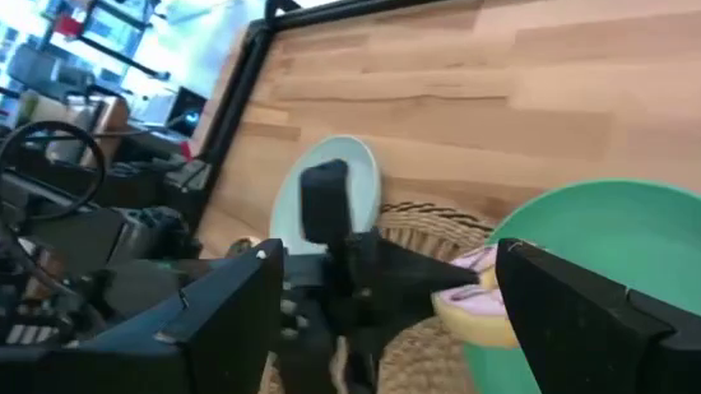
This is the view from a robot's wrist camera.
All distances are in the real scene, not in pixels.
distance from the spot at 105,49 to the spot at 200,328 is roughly 160.5 inches
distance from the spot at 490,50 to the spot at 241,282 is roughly 16.6 inches
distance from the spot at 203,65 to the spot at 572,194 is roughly 128.5 inches
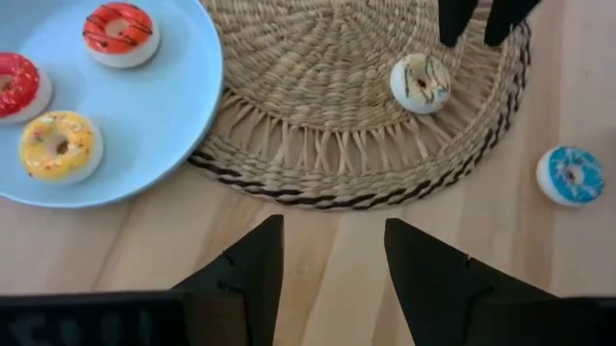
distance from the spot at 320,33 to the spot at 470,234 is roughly 7.9 inches
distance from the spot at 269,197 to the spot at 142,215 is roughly 3.4 inches
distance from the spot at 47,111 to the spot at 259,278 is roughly 9.4 inches
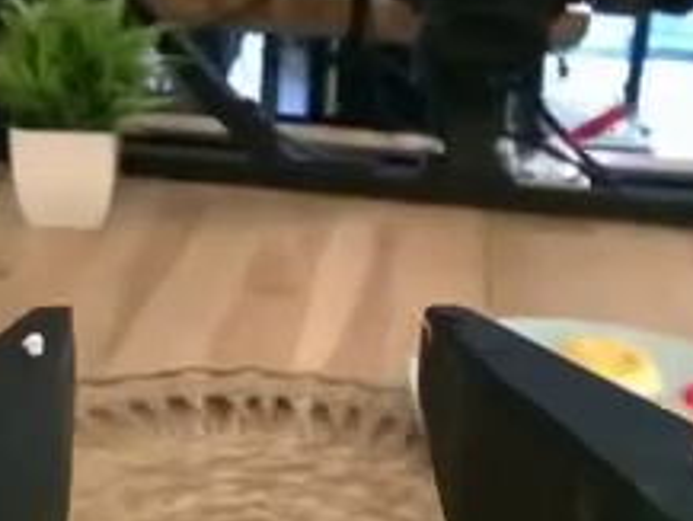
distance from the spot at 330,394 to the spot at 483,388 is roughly 15.7 inches
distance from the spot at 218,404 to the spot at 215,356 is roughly 2.1 inches
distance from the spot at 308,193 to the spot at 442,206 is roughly 3.8 inches
